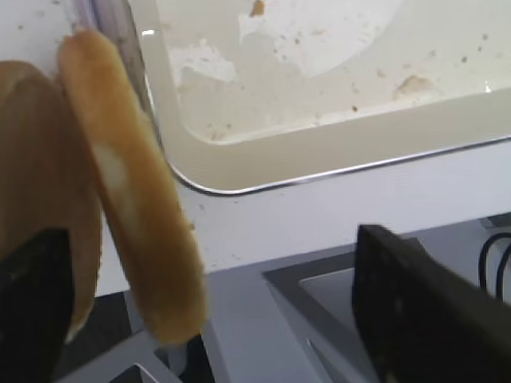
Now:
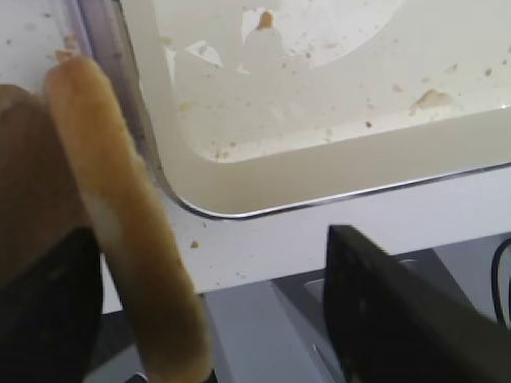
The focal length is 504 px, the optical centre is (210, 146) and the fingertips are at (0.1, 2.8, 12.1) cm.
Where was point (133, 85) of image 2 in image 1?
[136, 65]
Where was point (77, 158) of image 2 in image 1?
[88, 113]
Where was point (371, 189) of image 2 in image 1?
[354, 167]
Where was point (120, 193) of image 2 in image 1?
[126, 143]
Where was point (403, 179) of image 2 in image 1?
[384, 157]
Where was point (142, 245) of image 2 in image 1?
[145, 189]
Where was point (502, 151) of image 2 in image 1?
[479, 131]
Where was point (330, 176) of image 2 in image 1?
[318, 155]
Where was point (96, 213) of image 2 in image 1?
[104, 161]
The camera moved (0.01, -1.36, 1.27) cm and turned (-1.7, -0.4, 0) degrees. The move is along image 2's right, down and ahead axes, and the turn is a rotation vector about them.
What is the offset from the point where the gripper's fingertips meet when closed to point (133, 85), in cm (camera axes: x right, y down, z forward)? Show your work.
Same point in image 1: (136, 65)
Lens distortion: small
With the camera's turn undone = (136, 65) rotated by (1.7, 0.4, 0) degrees = (139, 50)
Parallax in y = 50 - 85 = -35 px
Pixels from centre = 50 - 146 = -96 px
Depth = (focal length * move down - pixels from centre * move ahead) / parallax = (504 * (-1.36) - (-96) * 1.27) / (-35) = (-685.44 - (-121.92)) / (-35) = -563.52 / (-35) = 16.1 cm
Right of the camera = (x - centre x) * depth / focal length = (133 - 210) * 16.1 / 504 = -2.5 cm
Down from the camera = (y - centre y) * depth / focal length = (85 - 146) * 16.1 / 504 = -1.9 cm
Offset = (right, down, depth) - fingertips = (-2.5, -1.9, 16.1) - (0.1, 2.8, 12.1) = (-2.6, -4.7, 4.0) cm
Between the fingers? no
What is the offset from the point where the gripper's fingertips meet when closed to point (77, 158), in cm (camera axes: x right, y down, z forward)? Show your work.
Same point in image 1: (88, 113)
Lens distortion: small
With the camera's turn undone = (88, 113) rotated by (1.7, 0.4, 0) degrees = (91, 98)
Parallax in y = 98 - 158 = -60 px
Pixels from centre = 98 - 146 = -48 px
Depth = (focal length * move down - pixels from centre * move ahead) / parallax = (504 * (-1.36) - (-48) * 1.27) / (-60) = (-685.44 - (-60.96)) / (-60) = -624.48 / (-60) = 10.4 cm
Right of the camera = (x - centre x) * depth / focal length = (77 - 210) * 10.4 / 504 = -2.7 cm
Down from the camera = (y - centre y) * depth / focal length = (158 - 146) * 10.4 / 504 = 0.2 cm
Offset = (right, down, depth) - fingertips = (-2.7, 0.2, 10.4) - (0.1, 2.8, 12.1) = (-2.8, -2.6, -1.7) cm
Between the fingers? no
